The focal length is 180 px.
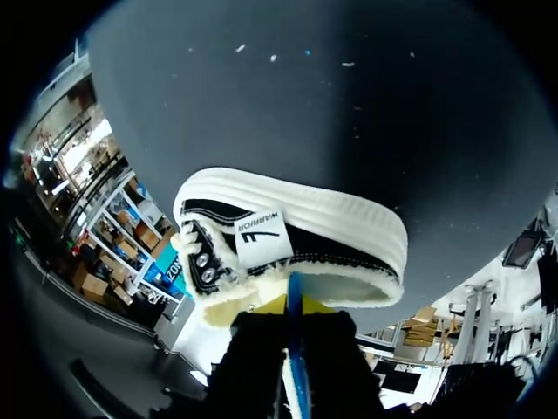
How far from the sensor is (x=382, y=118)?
0.07m

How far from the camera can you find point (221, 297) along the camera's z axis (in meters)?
0.10

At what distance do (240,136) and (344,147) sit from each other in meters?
0.08

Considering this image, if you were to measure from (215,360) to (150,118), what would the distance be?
159.10 inches

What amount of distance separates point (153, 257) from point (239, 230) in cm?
316.8

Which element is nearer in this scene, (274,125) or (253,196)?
(274,125)

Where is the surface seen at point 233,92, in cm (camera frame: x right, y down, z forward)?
(-3.8, -8.5, 9.2)

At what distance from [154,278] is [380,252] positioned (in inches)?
146.85

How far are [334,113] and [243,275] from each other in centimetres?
10.3

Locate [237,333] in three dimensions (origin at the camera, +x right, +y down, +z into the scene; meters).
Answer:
(-0.022, 0.045, 0.064)

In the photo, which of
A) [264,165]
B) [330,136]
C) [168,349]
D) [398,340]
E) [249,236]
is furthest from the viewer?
[168,349]

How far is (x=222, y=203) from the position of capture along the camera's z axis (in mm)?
140

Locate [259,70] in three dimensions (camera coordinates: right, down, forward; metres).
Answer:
(-0.018, -0.086, 0.075)

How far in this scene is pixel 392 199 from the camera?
104mm

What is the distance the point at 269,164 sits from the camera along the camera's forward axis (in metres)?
0.13

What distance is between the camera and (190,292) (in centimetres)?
10.3

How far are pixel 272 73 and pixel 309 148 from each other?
0.05m

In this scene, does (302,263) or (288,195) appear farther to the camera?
(288,195)

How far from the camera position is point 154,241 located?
236.7cm

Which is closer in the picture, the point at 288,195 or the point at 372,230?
the point at 372,230

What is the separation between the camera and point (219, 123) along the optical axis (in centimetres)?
11.8

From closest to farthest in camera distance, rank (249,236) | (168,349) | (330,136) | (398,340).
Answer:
1. (330,136)
2. (249,236)
3. (398,340)
4. (168,349)

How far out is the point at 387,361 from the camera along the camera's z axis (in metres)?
1.87
